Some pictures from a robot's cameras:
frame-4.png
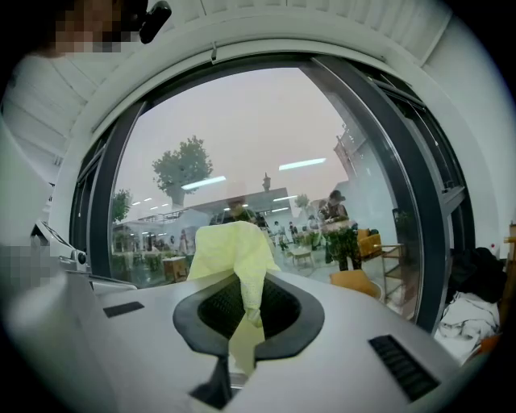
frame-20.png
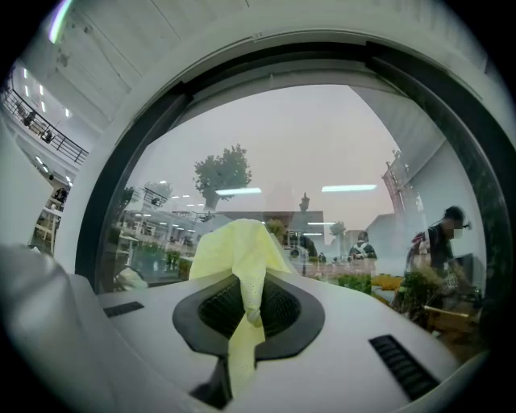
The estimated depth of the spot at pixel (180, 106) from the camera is 0.82 metres.
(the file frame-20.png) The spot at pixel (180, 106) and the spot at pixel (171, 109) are 0.11 metres apart.
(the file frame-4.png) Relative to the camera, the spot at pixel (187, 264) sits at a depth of 3.48 metres.
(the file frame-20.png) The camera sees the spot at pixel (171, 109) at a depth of 0.75 metres.
